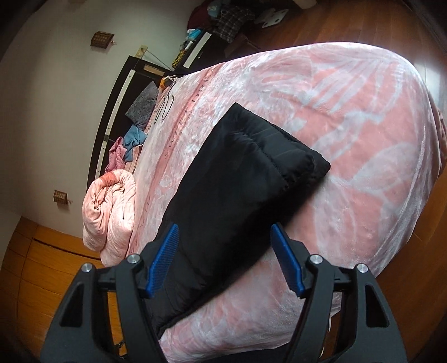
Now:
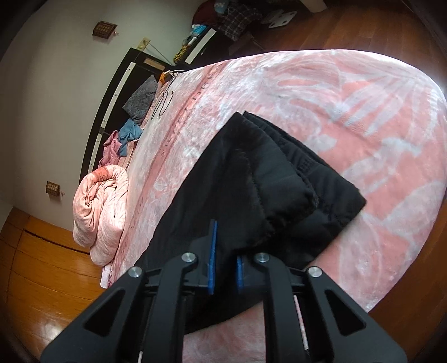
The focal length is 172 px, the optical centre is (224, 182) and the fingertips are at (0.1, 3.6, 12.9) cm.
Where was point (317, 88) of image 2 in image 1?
[293, 80]
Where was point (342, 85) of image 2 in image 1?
[313, 75]
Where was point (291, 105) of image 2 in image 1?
[272, 98]
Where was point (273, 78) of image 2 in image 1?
[258, 76]
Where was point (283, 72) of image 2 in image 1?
[267, 70]
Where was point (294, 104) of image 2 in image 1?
[274, 97]
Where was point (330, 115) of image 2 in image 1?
[301, 101]
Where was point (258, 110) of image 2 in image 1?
[246, 106]
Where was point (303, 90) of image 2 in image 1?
[282, 84]
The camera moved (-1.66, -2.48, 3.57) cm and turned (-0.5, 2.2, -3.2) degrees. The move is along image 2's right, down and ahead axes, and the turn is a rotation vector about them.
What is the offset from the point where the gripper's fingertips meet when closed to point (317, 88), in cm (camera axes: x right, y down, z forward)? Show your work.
Same point in image 1: (293, 80)
Lens distortion: too large to triangulate
Estimated depth ~ 16.5 cm
Right of the camera ~ 11.4 cm
Down from the camera ~ -11.6 cm
From the fingertips = (right, down, depth) - fingertips = (11.4, -11.6, 16.5) - (0.1, 3.6, 12.9) = (11.3, -15.2, 3.6) cm
Between the fingers? no
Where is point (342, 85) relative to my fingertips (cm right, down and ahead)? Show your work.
Same point in image 1: (313, 75)
Lens distortion: too large to triangulate
Estimated depth ~ 13.6 cm
Right of the camera ~ 13.3 cm
Down from the camera ~ -11.0 cm
From the fingertips = (right, down, depth) - fingertips = (13.3, -11.0, 13.6) - (0.1, 3.6, 12.9) = (13.2, -14.6, 0.7) cm
Between the fingers? no
